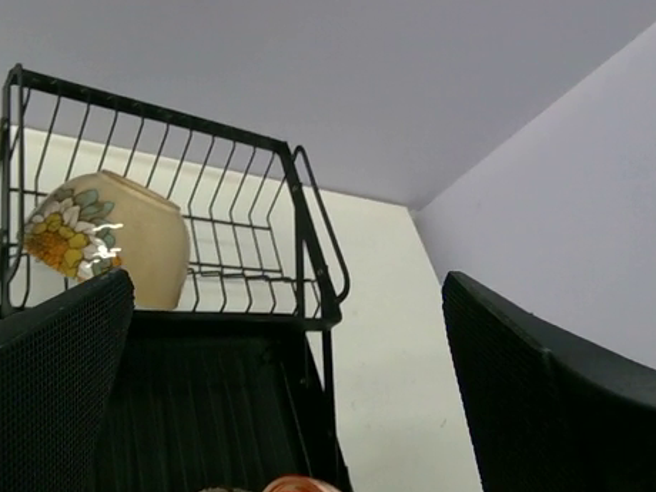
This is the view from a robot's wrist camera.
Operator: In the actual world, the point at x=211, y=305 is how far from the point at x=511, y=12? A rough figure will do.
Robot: ~0.48 m
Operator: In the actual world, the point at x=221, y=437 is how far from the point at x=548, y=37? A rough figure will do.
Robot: ~0.61 m
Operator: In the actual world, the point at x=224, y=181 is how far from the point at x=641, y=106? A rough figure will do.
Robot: ~0.56 m
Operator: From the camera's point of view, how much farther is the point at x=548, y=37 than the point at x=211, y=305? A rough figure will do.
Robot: ~0.10 m
